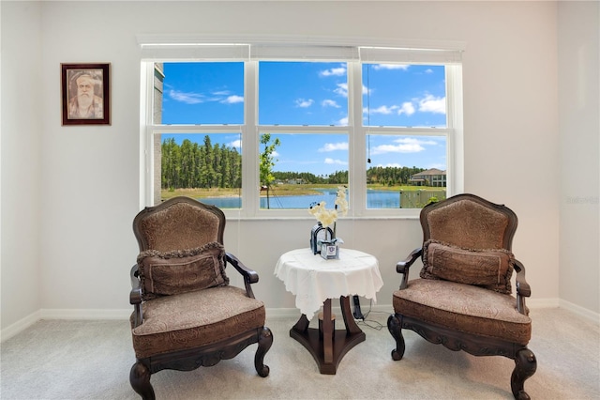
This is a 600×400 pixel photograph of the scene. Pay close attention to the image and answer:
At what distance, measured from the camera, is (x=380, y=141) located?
2789mm

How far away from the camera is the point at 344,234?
2646 millimetres

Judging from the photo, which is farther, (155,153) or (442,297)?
(155,153)

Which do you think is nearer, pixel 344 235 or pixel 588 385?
pixel 588 385

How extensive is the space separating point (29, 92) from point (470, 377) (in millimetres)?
4208

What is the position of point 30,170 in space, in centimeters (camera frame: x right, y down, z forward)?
(-247, -27, 243)

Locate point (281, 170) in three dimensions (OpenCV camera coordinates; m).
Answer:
(-0.19, -0.31, 2.74)

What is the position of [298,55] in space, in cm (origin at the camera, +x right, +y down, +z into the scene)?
(-1, -141, 259)

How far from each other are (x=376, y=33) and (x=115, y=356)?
356 centimetres

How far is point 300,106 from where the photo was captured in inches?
107

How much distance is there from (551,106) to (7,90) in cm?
508

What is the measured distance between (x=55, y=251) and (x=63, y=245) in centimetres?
9

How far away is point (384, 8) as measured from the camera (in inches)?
103

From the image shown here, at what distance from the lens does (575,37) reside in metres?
2.58

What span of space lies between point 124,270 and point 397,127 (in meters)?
3.08

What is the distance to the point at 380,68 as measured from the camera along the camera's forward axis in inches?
109

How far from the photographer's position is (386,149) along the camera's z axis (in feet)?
9.18

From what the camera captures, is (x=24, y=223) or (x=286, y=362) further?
(x=24, y=223)

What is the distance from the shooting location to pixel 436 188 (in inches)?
112

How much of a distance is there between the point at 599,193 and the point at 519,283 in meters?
1.62

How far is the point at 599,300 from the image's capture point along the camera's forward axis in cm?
239
